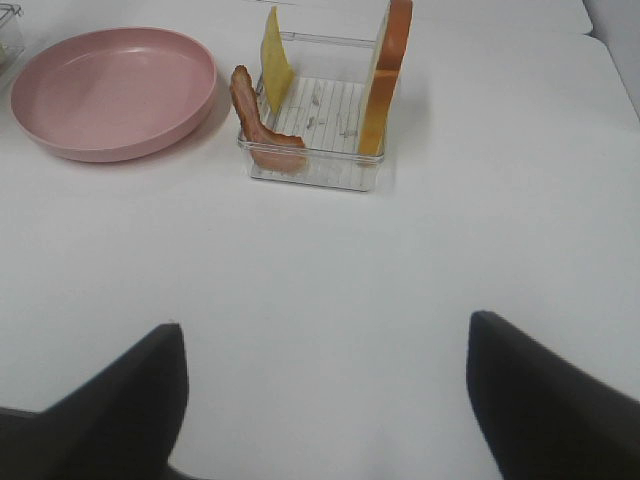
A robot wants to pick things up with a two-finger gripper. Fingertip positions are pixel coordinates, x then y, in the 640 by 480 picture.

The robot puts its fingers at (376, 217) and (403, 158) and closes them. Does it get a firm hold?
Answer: No

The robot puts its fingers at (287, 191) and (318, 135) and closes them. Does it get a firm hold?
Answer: Yes

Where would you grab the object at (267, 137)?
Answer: [[292, 185], [317, 143]]

